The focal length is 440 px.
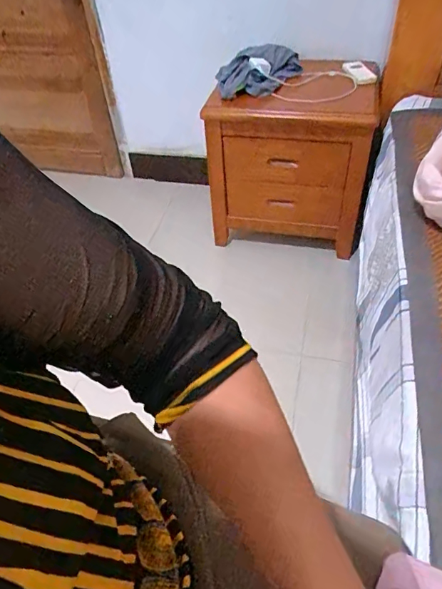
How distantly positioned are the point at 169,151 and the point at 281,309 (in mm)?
817

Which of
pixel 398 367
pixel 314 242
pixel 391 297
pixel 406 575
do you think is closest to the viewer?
pixel 406 575

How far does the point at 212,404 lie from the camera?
11.33 inches

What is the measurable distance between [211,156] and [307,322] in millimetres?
725

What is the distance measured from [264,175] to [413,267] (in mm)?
716

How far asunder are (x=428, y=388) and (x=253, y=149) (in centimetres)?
97.0

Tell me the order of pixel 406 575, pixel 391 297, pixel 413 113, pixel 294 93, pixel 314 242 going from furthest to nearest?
pixel 314 242 > pixel 294 93 > pixel 413 113 > pixel 391 297 > pixel 406 575

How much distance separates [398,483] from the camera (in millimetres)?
545

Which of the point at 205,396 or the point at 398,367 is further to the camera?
the point at 398,367

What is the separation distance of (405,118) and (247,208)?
0.556 metres

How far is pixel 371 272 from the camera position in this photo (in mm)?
954

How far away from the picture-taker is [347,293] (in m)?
1.568

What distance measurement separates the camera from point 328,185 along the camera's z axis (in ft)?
4.435

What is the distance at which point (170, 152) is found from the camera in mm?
1858

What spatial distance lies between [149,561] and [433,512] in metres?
0.337

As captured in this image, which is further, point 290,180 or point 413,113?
point 290,180

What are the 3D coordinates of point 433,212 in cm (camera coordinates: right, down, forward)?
(37.5, -14.4, 77.1)

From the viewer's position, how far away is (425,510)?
0.504 m

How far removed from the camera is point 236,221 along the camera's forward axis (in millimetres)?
1553

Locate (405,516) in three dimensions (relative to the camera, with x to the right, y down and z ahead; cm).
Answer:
(22.0, 26.6, 52.3)

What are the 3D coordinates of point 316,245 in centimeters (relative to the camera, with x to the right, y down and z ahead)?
(33.6, -17.2, 154.2)

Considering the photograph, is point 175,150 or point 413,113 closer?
point 413,113

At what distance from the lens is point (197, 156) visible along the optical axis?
175.8cm
